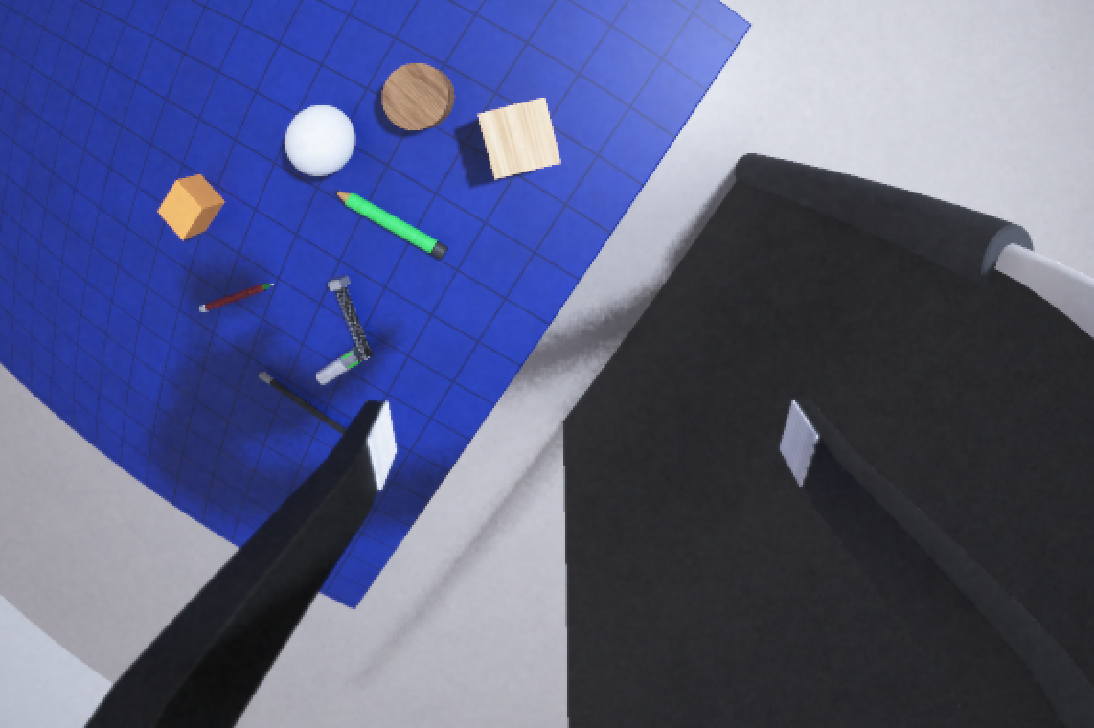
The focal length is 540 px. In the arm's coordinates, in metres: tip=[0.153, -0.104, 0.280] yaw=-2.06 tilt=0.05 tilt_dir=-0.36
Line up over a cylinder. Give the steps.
Cylinder: at (418, 96)
Going straight down, the gripper lands at: (564, 201)
Gap right in the image ~ -0.109 m
Gap up in the image ~ 0.086 m
Image right, in the arm's axes = (cos(yaw), sin(yaw)) = (cos(-2.06), sin(-2.06)) = (-0.470, -0.883)
Image up, in the arm's axes = (-sin(yaw), cos(yaw)) = (0.883, -0.470)
Move = gap right * image right + gap up * image up = -0.109 * (-0.470, -0.883) + 0.086 * (0.883, -0.470) = (0.127, 0.056) m
Target = tip + move = (0.153, -0.104) + (0.127, 0.056) = (0.280, -0.048) m
Distance to move = sqrt(0.127**2 + 0.056**2) = 0.139 m
Lined up before the move (within 0.02 m)? 0.139 >= 0.02, so no
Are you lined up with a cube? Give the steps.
Cube: at (520, 138)
Going straight down, the gripper lands at: (564, 201)
Gap right in the image ~ -0.032 m
Gap up in the image ~ 0.052 m
Image right, in the arm's axes = (cos(yaw), sin(yaw)) = (cos(-2.06), sin(-2.06)) = (-0.470, -0.883)
Image up, in the arm's axes = (-sin(yaw), cos(yaw)) = (0.883, -0.470)
Move = gap right * image right + gap up * image up = -0.032 * (-0.470, -0.883) + 0.052 * (0.883, -0.470) = (0.061, 0.004) m
Target = tip + move = (0.153, -0.104) + (0.061, 0.004) = (0.214, -0.100) m
Distance to move = sqrt(0.061**2 + 0.004**2) = 0.061 m
Lined up (within 0.02 m)? 0.061 >= 0.02, so no
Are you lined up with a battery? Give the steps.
Battery: at (338, 366)
Going straight down, the gripper lands at: (564, 201)
Gap right in the image ~ -0.204 m
Gap up in the image ~ -0.144 m
Image right, in the arm's axes = (cos(yaw), sin(yaw)) = (cos(-2.06), sin(-2.06)) = (-0.470, -0.883)
Image up, in the arm's axes = (-sin(yaw), cos(yaw)) = (0.883, -0.470)
Move = gap right * image right + gap up * image up = -0.204 * (-0.470, -0.883) + (-0.144) * (0.883, -0.470) = (-0.031, 0.248) m
Target = tip + move = (0.153, -0.104) + (-0.031, 0.248) = (0.122, 0.144) m
Distance to move = sqrt((-0.031)**2 + 0.248**2) = 0.250 m
Lined up (within 0.02 m)? 0.250 >= 0.02, so no
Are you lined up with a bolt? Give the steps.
Bolt: at (351, 315)
Going straight down, the gripper lands at: (564, 201)
Gap right in the image ~ -0.184 m
Gap up in the image ~ -0.093 m
Image right, in the arm's axes = (cos(yaw), sin(yaw)) = (cos(-2.06), sin(-2.06)) = (-0.470, -0.883)
Image up, in the arm's axes = (-sin(yaw), cos(yaw)) = (0.883, -0.470)
Move = gap right * image right + gap up * image up = -0.184 * (-0.470, -0.883) + (-0.093) * (0.883, -0.470) = (0.004, 0.206) m
Target = tip + move = (0.153, -0.104) + (0.004, 0.206) = (0.157, 0.102) m
Distance to move = sqrt(0.004**2 + 0.206**2) = 0.206 m
Lined up (within 0.02 m)? 0.206 >= 0.02, so no
